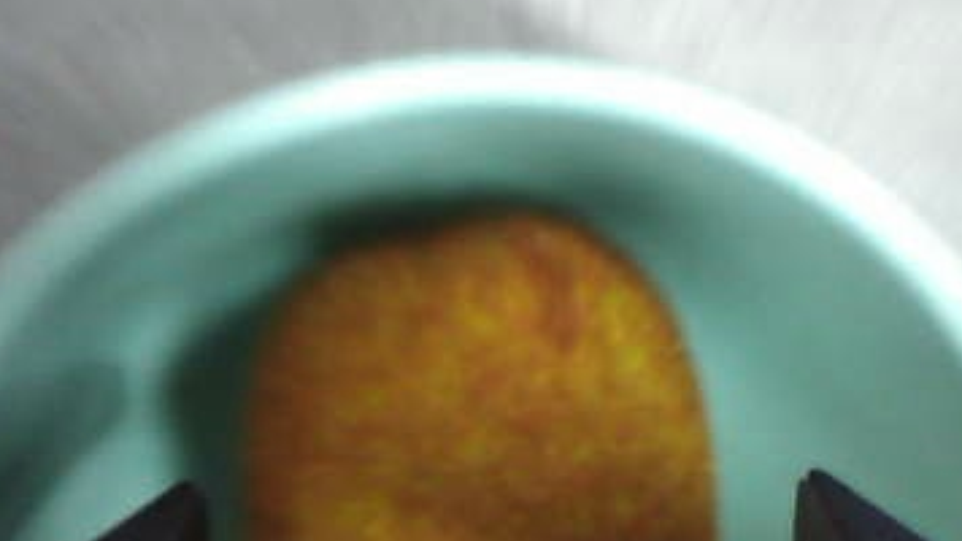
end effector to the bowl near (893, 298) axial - 1.1cm
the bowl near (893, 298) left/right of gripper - Right
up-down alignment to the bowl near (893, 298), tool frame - Up: 1.8cm
